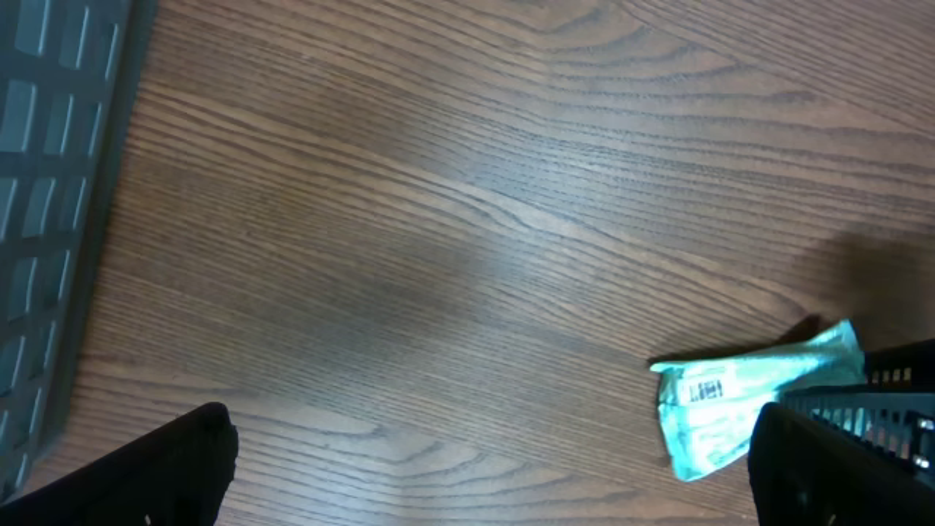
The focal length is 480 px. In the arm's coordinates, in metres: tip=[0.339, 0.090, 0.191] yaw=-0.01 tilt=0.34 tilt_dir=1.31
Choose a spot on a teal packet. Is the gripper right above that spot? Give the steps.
Teal packet: pixel (716, 392)
Where the gripper would land: (440, 279)
Gap right in the picture ≈ 0.179 m
Gap up in the picture ≈ -0.073 m
Picture right, in the arm's axes = (cos(yaw), sin(yaw)) = (cos(-0.01), sin(-0.01)) = (1.000, -0.010)
Picture up, in the arm's axes = (-sin(yaw), cos(yaw)) = (0.010, 1.000)
Move = gap right · picture right + gap up · picture up = 0.179 · (1.000, -0.010) + (-0.073) · (0.010, 1.000) = (0.178, -0.075) m
Target = tip + move = (0.339, 0.090) + (0.178, -0.075) = (0.517, 0.015) m
Distance to move = √(0.178² + (-0.075)²) = 0.193 m
Lined up (within 0.02 m)? 0.193 ≥ 0.02, so no
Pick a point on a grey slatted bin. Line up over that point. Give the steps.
Grey slatted bin: pixel (73, 41)
Where the gripper would land: (440, 279)
Gap right in the picture ≈ -0.149 m
Gap up in the picture ≈ 0.111 m
Picture right, in the arm's axes = (cos(yaw), sin(yaw)) = (cos(-0.01), sin(-0.01)) = (1.000, -0.010)
Picture up, in the arm's axes = (-sin(yaw), cos(yaw)) = (0.010, 1.000)
Move = gap right · picture right + gap up · picture up = -0.149 · (1.000, -0.010) + 0.111 · (0.010, 1.000) = (-0.148, 0.112) m
Target = tip + move = (0.339, 0.090) + (-0.148, 0.112) = (0.191, 0.202) m
Distance to move = √((-0.148)² + 0.112²) = 0.186 m
Already lined up (within 0.02 m)? 0.186 ≥ 0.02, so no
